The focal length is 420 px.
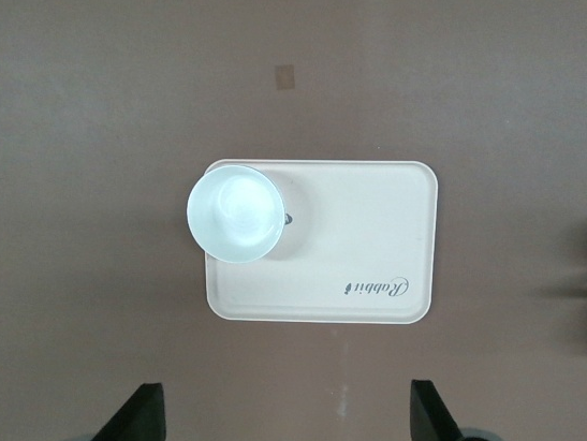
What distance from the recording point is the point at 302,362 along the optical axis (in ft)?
1.94

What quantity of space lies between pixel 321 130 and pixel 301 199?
9.3cm

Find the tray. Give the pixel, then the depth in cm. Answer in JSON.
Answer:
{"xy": [398, 229], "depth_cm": 54.8}

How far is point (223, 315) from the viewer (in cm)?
59.1

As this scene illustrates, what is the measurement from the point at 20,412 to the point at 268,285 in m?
0.44

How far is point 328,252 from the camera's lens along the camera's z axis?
0.56 metres

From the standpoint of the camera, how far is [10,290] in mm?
617

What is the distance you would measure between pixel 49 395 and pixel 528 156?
2.513 feet

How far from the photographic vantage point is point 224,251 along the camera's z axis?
52.6 cm

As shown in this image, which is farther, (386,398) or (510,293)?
(386,398)

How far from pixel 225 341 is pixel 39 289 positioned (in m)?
0.28

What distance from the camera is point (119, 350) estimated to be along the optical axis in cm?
61.6

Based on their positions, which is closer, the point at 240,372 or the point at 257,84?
the point at 257,84

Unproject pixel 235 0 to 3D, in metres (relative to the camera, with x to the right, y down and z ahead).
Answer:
(-0.071, -0.272, 0.524)

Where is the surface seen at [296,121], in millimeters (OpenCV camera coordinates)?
(5, -127, 540)

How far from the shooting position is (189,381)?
2.013 feet

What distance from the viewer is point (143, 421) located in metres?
0.13
